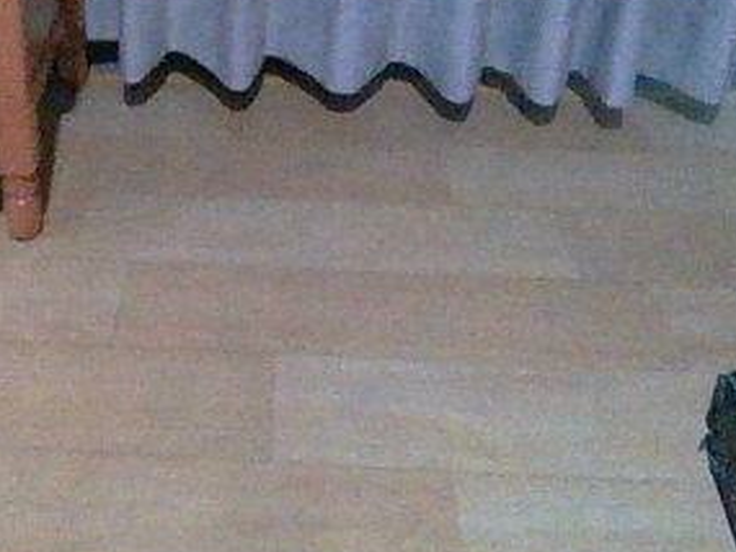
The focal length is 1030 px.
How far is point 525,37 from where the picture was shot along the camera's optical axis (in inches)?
49.19

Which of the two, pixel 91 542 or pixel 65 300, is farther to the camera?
pixel 65 300

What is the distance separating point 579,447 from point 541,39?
21.53 inches

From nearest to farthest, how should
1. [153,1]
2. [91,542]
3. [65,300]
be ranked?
[91,542] → [65,300] → [153,1]

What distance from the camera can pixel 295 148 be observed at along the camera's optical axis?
122.2 cm

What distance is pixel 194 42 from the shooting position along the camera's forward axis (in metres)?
1.224

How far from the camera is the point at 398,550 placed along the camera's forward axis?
769 mm

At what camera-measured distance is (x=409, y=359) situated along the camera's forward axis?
93.8cm

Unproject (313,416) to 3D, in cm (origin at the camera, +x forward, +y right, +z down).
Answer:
(86.8, -4.7, 11.5)

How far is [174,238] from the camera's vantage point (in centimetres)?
105.4

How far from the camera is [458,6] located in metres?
1.209

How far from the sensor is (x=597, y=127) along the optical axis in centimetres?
132.1

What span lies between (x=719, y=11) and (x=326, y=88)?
0.461 m

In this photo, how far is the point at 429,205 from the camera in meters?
1.150

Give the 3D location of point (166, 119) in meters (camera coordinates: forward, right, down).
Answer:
(1.254, -0.250, -0.195)

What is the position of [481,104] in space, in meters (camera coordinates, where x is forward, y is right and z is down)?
(1.348, 0.143, -0.223)

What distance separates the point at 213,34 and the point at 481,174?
0.359 m

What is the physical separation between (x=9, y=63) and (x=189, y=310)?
0.284m

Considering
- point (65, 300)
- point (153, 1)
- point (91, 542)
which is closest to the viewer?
point (91, 542)

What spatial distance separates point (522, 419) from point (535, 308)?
0.153m

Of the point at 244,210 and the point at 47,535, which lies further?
the point at 244,210

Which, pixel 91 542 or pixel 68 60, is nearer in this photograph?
pixel 91 542

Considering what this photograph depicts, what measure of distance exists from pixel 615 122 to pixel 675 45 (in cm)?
12.3
